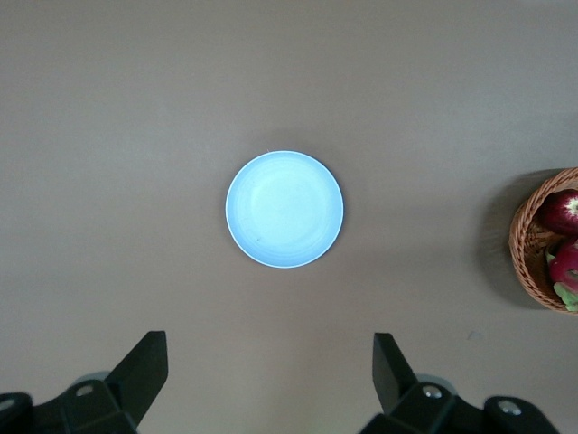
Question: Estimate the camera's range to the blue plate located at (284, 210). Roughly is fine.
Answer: 61 centimetres.

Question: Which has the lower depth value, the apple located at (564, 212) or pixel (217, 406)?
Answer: Pretty sure it's the apple located at (564, 212).

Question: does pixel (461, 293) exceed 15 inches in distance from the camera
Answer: Yes.

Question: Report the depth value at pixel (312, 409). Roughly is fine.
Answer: Around 66 centimetres.

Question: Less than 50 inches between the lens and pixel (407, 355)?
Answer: Yes.

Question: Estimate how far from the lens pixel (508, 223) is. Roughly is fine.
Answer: It's about 61 centimetres away.

